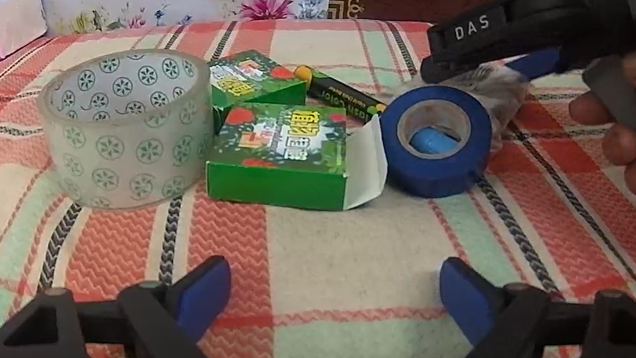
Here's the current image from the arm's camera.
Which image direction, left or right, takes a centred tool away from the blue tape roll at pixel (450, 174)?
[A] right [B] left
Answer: B
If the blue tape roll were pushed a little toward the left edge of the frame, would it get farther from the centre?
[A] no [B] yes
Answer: A
